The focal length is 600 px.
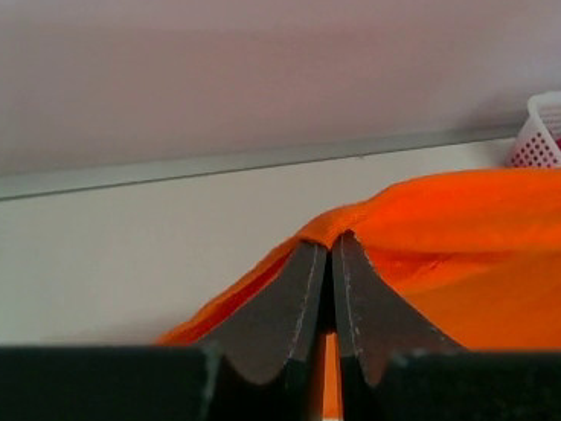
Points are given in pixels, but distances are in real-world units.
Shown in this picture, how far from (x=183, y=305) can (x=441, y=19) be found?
1.227 ft

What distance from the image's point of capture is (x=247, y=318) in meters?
0.091

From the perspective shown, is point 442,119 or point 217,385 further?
point 442,119

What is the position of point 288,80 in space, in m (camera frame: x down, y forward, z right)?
(-0.127, 0.579, 0.009)

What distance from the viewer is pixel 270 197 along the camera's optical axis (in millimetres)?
661

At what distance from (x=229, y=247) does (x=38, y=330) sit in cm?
18.6

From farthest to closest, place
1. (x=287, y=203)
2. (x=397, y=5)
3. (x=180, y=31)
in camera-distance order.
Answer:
(x=287, y=203)
(x=397, y=5)
(x=180, y=31)

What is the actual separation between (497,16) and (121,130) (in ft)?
1.327

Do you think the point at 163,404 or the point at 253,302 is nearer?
the point at 163,404

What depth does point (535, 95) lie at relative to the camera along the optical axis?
2.623 ft

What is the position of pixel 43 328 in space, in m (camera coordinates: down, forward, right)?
(0.095, 0.511, -0.192)

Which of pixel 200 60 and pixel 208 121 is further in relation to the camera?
pixel 208 121

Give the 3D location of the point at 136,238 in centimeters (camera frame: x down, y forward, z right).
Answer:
(2.6, 57.9, -13.4)

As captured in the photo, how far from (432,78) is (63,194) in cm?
41.9

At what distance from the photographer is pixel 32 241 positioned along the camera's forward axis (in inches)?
21.32

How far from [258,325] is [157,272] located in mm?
497

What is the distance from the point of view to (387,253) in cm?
16.2

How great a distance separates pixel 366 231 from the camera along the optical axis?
6.14 inches

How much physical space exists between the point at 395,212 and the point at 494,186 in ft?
0.126

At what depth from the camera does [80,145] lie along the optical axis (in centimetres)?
55.8

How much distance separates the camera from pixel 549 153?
29.71 inches

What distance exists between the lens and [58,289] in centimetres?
53.1

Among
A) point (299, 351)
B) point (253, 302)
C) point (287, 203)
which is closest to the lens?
point (299, 351)
